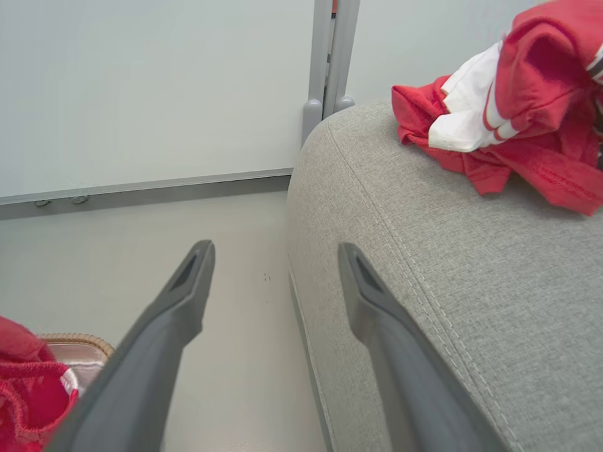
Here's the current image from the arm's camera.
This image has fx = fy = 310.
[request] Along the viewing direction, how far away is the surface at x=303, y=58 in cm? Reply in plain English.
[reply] The depth is 60.5 centimetres.
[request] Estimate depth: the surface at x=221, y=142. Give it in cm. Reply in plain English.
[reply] Roughly 67.3 centimetres.
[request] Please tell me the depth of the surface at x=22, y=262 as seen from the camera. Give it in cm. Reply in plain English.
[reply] The camera is 59.6 centimetres from the surface at x=22, y=262.
